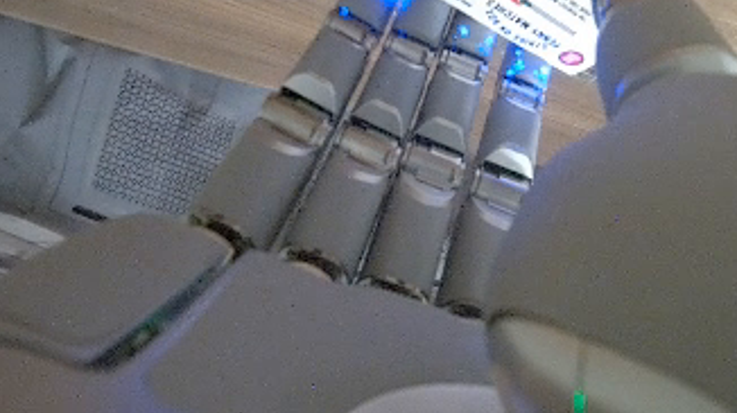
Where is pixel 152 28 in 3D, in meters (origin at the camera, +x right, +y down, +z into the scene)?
(-0.170, -0.134, 0.423)

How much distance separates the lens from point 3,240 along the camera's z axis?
1.512 ft

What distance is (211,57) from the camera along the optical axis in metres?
0.459

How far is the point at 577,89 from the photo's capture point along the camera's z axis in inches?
13.05

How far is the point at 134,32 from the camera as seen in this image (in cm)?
44.1

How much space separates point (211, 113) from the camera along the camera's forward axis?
528mm

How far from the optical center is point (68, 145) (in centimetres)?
49.9

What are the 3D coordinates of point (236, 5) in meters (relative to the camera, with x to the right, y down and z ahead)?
(-0.084, -0.123, 0.335)

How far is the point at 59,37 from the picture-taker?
0.499 metres

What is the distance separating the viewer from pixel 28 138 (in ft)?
1.630

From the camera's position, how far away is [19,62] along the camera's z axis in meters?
0.498
